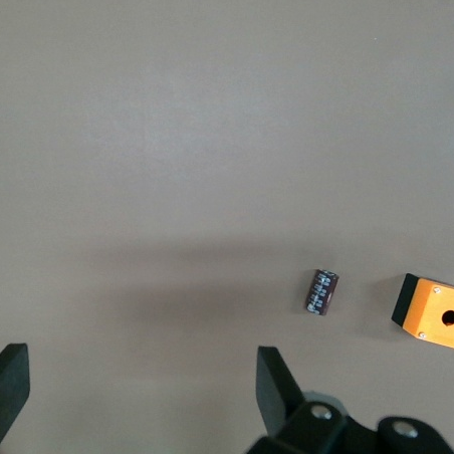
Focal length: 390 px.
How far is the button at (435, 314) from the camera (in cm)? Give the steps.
True size ≈ 8.0 cm
Endpoints: (428, 341), (445, 284)
Apparent size = √((445 − 428)² + (341 − 284)²) = 59 px
Depth = focal length × true size ÷ apparent size = 390 × 8.0 ÷ 59 = 52.9 cm
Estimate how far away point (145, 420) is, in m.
0.61
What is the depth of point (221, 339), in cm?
59.6
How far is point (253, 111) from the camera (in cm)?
55.8
